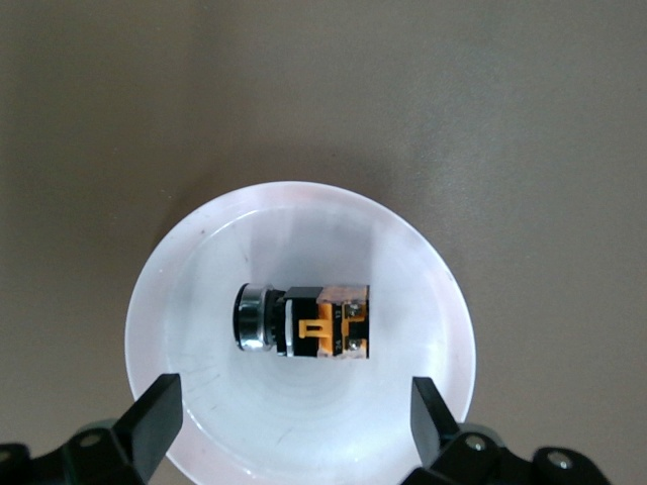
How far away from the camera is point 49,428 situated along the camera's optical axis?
0.25 meters

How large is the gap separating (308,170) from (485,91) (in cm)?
9.9

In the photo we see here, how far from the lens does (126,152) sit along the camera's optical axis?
0.724 ft

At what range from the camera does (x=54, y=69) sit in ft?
0.72

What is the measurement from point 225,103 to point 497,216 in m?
0.16

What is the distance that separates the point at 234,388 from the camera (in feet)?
0.74

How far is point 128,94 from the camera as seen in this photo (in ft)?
0.71

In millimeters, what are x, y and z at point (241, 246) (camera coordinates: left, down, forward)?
(46, 1, 214)

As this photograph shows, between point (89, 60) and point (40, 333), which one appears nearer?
point (89, 60)

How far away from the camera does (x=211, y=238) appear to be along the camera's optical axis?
0.21 meters

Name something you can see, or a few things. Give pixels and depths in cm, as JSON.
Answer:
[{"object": "pink plate", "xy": [202, 273], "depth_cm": 21.8}, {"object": "orange switch", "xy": [303, 322], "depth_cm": 18.2}]

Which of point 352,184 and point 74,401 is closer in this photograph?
point 352,184

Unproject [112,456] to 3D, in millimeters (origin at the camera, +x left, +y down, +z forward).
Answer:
(56, 55, 101)

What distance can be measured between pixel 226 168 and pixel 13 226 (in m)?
0.14

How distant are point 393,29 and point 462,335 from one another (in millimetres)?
160

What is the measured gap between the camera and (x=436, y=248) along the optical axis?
209 millimetres

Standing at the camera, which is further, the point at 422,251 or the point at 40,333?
the point at 40,333

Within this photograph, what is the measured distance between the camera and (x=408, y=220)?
209mm
